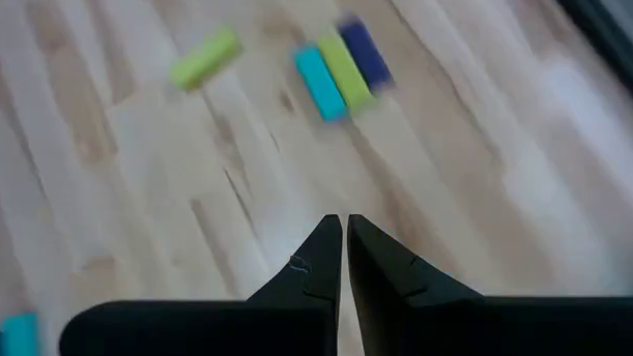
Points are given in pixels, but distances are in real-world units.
(1) how far is it the spot at pixel column 410, row 201 to the spot at pixel column 275, row 23
A rough figure will do.
Solution: About 226 mm
(2) What distance separates the spot at pixel column 216, row 100 from the camera? A rough figure will do.
Solution: About 338 mm
(3) For this image, determine the depth of the spot at pixel column 552, row 143. A rough figure will do.
Solution: About 301 mm
(4) Give me the depth of the spot at pixel column 410, row 201. A rough figure will do.
Solution: About 305 mm
